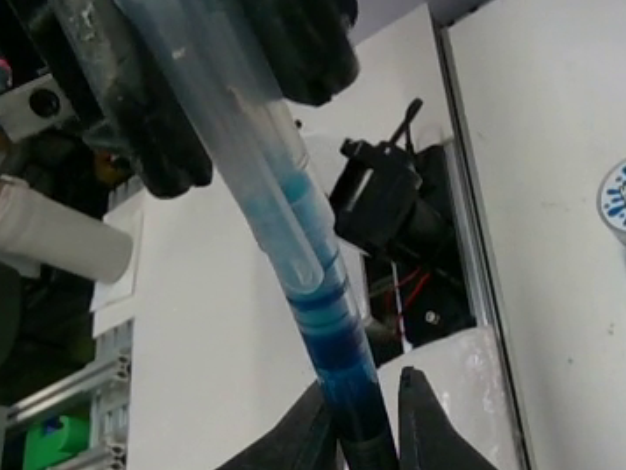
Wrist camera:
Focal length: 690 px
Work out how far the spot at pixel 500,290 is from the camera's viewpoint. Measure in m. It's 0.582 m away.
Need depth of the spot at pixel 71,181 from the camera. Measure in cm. That's 311.4 cm.
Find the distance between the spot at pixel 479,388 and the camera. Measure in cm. Estimated at 55.0 cm.
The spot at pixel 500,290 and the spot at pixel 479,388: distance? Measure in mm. Approximately 89 mm.
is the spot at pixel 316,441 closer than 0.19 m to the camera yes
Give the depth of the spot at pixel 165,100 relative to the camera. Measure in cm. That's 9.5 cm.
